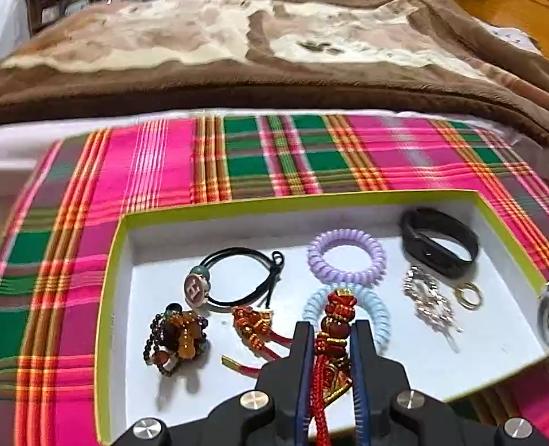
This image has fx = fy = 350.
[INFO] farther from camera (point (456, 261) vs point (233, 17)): point (233, 17)
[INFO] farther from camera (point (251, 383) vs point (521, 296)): point (521, 296)
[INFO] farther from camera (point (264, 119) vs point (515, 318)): point (264, 119)
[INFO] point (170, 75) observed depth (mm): 502
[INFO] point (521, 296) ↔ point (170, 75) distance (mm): 536
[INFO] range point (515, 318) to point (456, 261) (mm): 65
